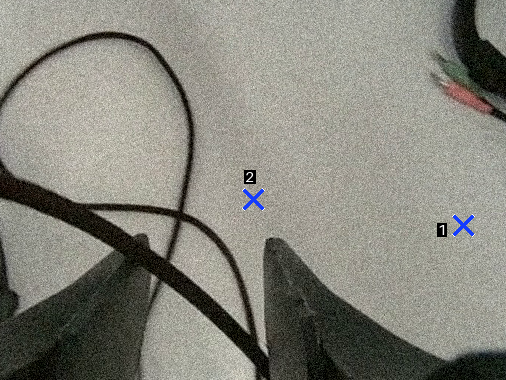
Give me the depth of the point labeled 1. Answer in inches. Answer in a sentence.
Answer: The estimated depth of the point labeled 1 from the camera is 14.7 inches.
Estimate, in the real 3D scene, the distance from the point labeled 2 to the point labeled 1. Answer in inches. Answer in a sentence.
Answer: The point labeled 1 lies at a distance from the point labeled 2 of about 5.3 inches.
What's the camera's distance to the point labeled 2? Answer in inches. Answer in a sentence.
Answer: Along the camera's viewing axis, the point labeled 2 is 14.9 inches out.
